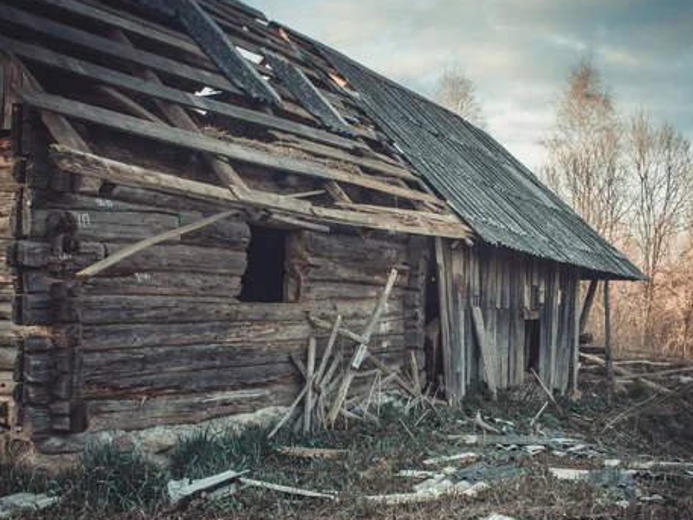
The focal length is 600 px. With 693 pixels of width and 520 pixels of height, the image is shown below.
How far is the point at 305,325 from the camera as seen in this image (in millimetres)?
7455

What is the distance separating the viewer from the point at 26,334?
17.6ft

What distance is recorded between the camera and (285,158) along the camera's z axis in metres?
6.83

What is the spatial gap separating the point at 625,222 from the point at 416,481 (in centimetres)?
2436

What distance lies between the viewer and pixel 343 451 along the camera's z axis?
6.31 meters

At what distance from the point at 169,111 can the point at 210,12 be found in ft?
11.4

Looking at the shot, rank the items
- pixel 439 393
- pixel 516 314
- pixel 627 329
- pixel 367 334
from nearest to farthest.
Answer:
pixel 367 334, pixel 439 393, pixel 516 314, pixel 627 329

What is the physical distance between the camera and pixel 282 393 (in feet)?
23.4

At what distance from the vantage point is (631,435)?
9.36 m

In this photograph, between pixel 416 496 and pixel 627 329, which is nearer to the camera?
pixel 416 496

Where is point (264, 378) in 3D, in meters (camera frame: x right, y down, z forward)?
(-0.93, 1.35, 6.93)

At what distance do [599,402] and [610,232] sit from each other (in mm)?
16115

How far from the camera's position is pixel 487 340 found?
10.3m

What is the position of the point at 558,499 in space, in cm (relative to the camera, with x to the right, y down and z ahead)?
(167, 189, 463)

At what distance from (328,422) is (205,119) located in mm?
3841

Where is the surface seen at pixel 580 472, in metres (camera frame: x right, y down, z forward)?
(2.34, 2.13, 5.90)

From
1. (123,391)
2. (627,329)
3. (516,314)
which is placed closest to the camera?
(123,391)

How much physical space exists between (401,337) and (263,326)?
2711 mm

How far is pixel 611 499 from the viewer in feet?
15.8

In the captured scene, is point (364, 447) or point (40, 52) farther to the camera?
point (364, 447)

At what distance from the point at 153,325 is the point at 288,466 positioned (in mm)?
1921

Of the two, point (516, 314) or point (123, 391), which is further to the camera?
point (516, 314)

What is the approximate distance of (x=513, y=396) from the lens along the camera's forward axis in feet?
34.2
